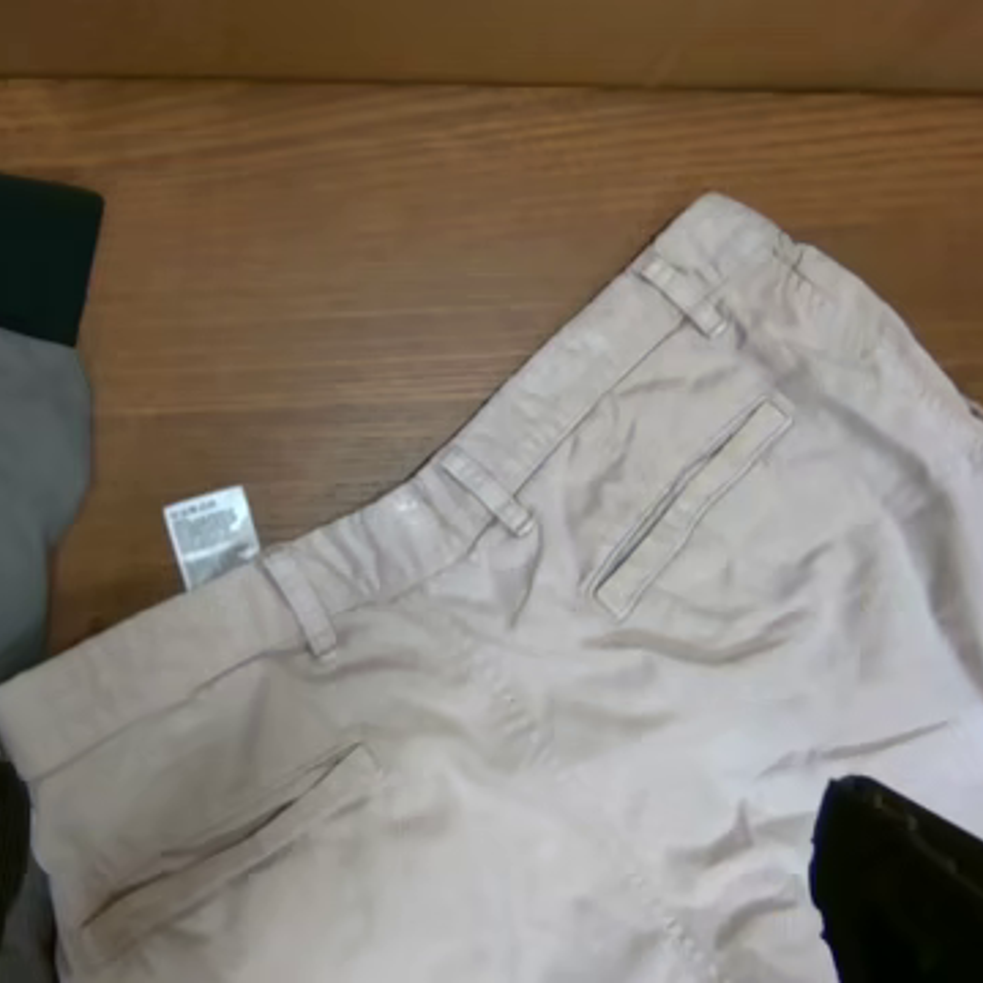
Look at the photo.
What is the separation between the fingertips and the white label at 214,533? (in centimetres)
=> roughly 32.5 cm
How far do I shift left or right to line up with the cloth at 443,754? (in centimetres)
=> Probably 0.7 cm to the right.
After a 40 cm push forward along its pointing axis, is the end effector still shy of the cloth at 443,754? Answer yes or no.
=> No
